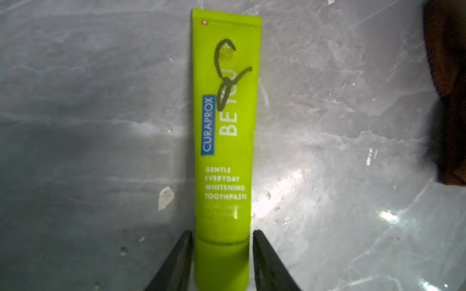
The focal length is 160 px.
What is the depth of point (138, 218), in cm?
9.6
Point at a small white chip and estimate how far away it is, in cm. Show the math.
Pixel: (166, 196)
Edge pixels: (158, 204), (172, 189)
Span in pixels = sqrt((172 - 158)^2 + (204 - 189)^2) = 21 px
Actual span: about 1.2 cm
Distance = focal length * actual span / span in pixels = 160 * 1.2 / 21 = 9.1 cm
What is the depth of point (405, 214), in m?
0.12
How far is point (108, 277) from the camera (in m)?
0.09
